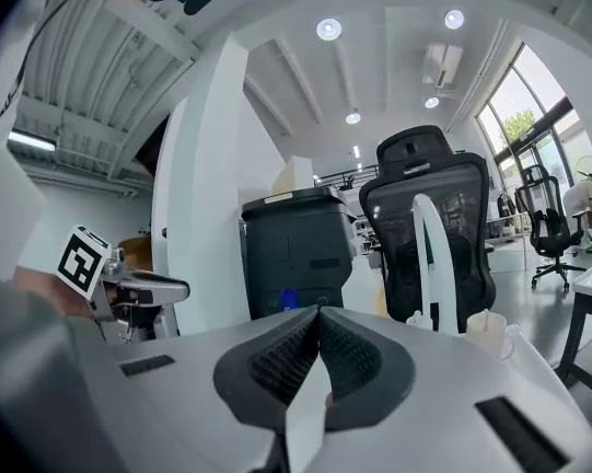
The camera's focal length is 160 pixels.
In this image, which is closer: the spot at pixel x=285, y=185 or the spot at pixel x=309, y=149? The spot at pixel x=285, y=185
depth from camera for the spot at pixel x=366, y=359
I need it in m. 0.06 m
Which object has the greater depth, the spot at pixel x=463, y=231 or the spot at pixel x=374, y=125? The spot at pixel x=374, y=125
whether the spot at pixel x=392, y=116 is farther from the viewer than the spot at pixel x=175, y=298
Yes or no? Yes
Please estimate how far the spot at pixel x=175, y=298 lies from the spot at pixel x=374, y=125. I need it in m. 7.19 m
